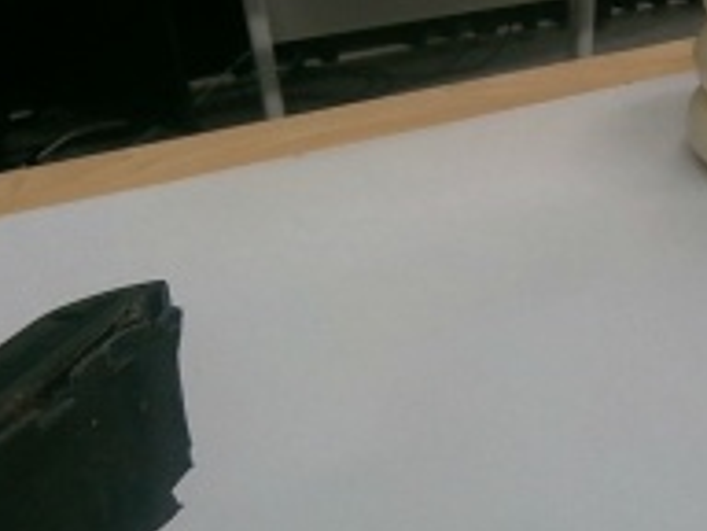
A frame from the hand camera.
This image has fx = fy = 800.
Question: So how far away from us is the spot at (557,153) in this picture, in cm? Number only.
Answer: 39.5

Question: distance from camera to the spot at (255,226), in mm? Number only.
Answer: 369

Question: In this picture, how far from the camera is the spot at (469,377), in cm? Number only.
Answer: 26.8

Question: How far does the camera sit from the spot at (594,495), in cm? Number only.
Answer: 21.9

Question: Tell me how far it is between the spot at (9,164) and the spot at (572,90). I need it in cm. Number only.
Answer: 169.6

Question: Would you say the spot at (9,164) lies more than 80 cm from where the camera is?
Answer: Yes

